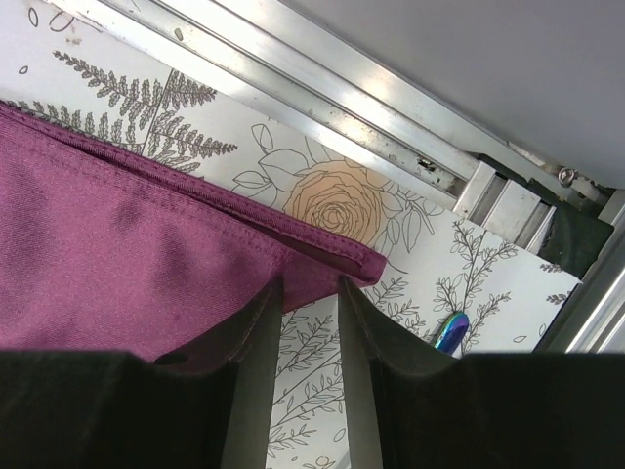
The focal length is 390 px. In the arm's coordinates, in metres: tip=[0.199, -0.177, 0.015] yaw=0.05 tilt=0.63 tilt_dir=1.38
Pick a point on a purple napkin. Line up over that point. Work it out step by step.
Purple napkin: pixel (129, 254)
Spot straight below the gripper: (309, 288)
Offset right in the picture ≈ -0.064 m
Offset up in the picture ≈ 0.016 m
Picture right, in the arm's axes = (cos(yaw), sin(yaw)) = (cos(0.05), sin(0.05)) = (0.999, 0.050)
Picture up, in the arm's axes = (-sin(yaw), cos(yaw)) = (-0.050, 0.999)
Move = offset right · picture right + offset up · picture up = -0.064 · (0.999, 0.050) + 0.016 · (-0.050, 0.999) = (-0.065, 0.013) m
Target = tip + move = (0.199, -0.177) + (-0.065, 0.013) = (0.134, -0.164) m
Length of the move = √((-0.065)² + 0.013²) = 0.066 m
Lined up before moving (within 0.02 m)? 0.066 ≥ 0.02, so no
